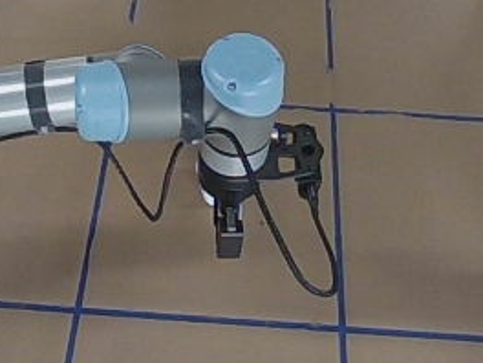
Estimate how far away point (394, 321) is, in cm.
101.4
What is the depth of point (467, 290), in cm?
104.2
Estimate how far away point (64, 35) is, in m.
1.342
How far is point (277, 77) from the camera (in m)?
0.605
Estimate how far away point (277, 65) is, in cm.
61.1
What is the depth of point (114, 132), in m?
0.623
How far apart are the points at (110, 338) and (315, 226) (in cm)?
36.9
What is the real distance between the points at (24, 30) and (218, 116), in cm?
84.2
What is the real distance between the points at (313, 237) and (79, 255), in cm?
37.7
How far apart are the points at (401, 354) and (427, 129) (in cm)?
41.6
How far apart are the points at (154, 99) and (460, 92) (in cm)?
83.5
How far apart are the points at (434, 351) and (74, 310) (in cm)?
53.8
